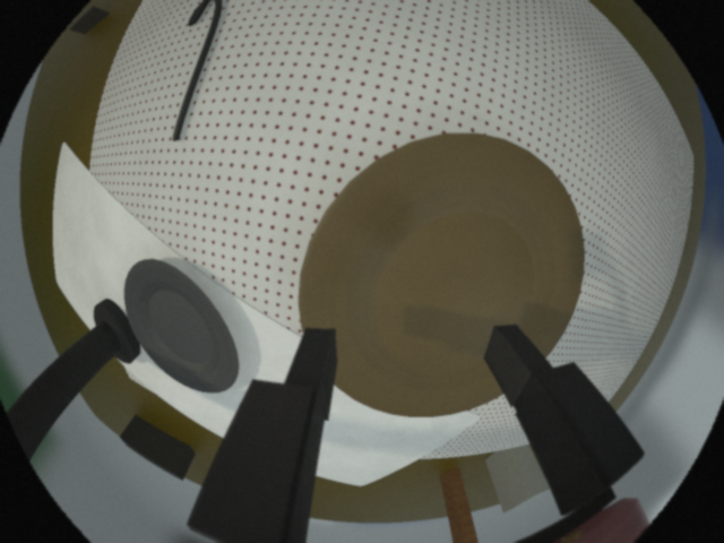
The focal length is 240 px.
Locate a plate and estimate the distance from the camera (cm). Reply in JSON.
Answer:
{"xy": [441, 270], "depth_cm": 15.9}

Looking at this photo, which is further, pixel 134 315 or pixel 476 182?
pixel 134 315

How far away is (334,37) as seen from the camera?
0.11 metres

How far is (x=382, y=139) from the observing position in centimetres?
13.4

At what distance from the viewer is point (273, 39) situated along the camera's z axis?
4.07 inches

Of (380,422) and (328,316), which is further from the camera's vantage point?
(380,422)

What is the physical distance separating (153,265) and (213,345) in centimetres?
9.1

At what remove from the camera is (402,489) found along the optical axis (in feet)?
5.32

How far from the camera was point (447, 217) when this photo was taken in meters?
0.15

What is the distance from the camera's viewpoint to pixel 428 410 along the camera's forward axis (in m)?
0.19

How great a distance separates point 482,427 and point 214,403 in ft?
1.13

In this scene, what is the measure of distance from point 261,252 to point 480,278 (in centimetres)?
15.9

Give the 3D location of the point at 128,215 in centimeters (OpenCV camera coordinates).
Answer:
(-22.1, -5.3, 14.4)

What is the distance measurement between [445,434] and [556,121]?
352 millimetres

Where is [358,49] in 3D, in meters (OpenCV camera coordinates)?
(-0.003, -0.148, 0.110)

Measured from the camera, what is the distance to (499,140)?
0.11 metres

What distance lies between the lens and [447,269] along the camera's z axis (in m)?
0.16

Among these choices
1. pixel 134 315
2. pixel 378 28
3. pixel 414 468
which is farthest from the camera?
pixel 414 468
